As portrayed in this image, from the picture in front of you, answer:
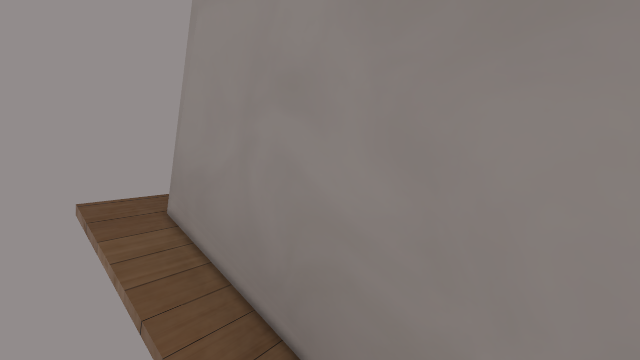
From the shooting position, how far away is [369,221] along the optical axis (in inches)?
23.76

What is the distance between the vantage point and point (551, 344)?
42.5 cm

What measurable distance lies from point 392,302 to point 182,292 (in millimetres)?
639

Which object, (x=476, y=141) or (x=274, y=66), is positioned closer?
(x=476, y=141)

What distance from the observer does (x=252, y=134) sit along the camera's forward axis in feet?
2.706

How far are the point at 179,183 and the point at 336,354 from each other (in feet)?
2.785

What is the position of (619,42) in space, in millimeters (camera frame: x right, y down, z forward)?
(374, -172, 357)

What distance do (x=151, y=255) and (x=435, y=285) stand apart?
2.979 feet

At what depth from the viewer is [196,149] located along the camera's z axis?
3.383ft

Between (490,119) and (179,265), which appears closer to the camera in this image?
(490,119)

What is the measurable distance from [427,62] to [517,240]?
0.328 m

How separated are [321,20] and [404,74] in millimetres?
248

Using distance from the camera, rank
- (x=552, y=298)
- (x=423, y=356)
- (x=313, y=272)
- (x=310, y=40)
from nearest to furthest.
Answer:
(x=552, y=298) → (x=423, y=356) → (x=310, y=40) → (x=313, y=272)

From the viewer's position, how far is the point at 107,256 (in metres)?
0.917

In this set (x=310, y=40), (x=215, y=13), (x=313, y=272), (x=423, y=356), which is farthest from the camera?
(x=215, y=13)

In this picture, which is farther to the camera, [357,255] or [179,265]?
[179,265]

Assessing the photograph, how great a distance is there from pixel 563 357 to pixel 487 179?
276 millimetres

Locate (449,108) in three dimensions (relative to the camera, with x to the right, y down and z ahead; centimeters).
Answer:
(22.0, -12.2, 48.7)

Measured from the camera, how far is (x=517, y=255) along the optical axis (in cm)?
44.3

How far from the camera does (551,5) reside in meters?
0.395

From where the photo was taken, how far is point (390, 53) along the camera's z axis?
54.5 centimetres

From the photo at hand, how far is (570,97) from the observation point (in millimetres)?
390

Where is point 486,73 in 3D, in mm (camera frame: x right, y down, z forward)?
(261, -167, 449)
